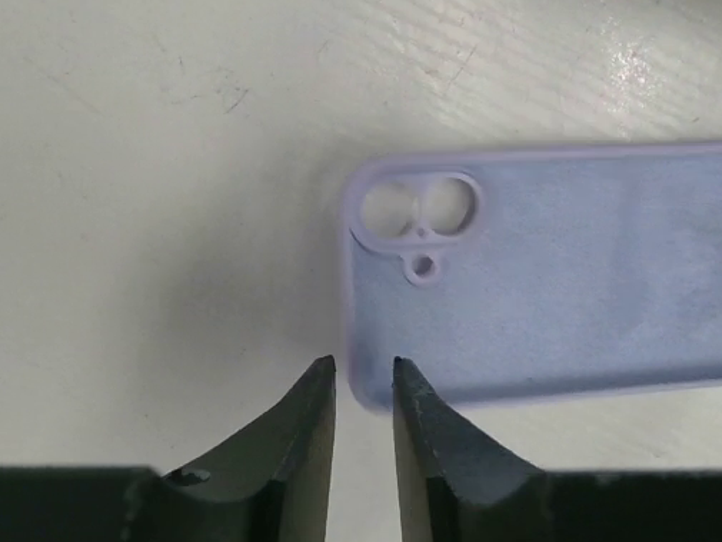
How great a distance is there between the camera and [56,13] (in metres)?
0.159

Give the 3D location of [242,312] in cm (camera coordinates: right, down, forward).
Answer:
(-3.8, 1.4, 18.2)

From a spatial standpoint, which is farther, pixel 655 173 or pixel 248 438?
pixel 655 173

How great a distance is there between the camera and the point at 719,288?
179 millimetres

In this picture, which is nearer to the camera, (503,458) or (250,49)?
(503,458)

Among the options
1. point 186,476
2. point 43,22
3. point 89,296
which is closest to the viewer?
point 186,476

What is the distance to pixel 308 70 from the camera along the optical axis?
0.533 ft

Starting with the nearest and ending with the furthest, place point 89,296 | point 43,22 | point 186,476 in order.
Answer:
1. point 186,476
2. point 43,22
3. point 89,296

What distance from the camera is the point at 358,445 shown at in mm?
194

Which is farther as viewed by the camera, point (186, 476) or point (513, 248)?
point (513, 248)

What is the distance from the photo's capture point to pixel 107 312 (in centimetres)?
18.2

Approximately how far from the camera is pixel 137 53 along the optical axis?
0.529ft

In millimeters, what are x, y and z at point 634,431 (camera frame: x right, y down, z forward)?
(97, 57, 193)

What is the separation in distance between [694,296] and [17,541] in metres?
0.197

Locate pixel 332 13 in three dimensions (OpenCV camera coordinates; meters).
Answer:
(-0.008, -0.071, 0.159)

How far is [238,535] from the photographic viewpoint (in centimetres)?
6.3

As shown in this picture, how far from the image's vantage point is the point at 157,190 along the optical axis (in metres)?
0.171

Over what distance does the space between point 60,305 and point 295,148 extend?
9.2cm

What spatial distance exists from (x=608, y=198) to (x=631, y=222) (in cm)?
1.1

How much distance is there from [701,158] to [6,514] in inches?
7.49

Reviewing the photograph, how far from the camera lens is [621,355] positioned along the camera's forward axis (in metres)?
0.185

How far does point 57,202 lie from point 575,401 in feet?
0.589
